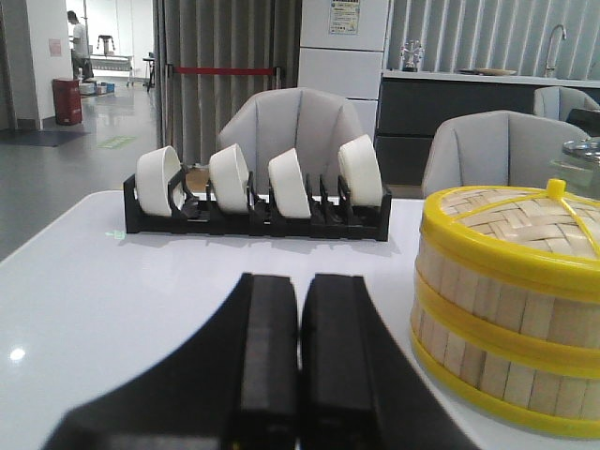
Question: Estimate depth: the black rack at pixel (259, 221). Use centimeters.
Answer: 70.6 centimeters.

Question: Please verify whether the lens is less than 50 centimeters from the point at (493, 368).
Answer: Yes.

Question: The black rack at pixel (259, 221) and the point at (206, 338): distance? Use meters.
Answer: 0.622 meters.

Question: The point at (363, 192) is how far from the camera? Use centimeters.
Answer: 70.6 centimeters.

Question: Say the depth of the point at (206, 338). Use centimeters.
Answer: 8.6 centimeters.

